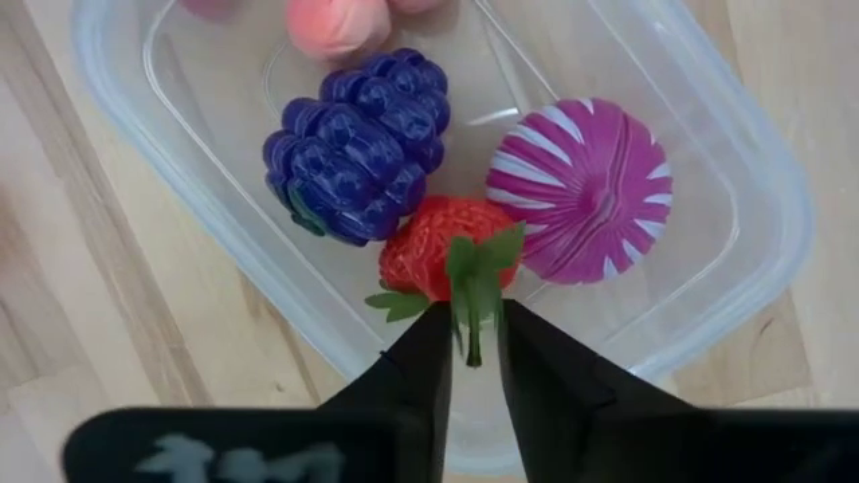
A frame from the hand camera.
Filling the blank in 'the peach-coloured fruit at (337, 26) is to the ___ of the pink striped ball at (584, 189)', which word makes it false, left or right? Right.
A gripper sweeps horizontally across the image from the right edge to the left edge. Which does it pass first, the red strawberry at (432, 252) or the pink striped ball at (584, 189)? The pink striped ball.
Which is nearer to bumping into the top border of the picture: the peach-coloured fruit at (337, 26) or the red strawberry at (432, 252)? The peach-coloured fruit.
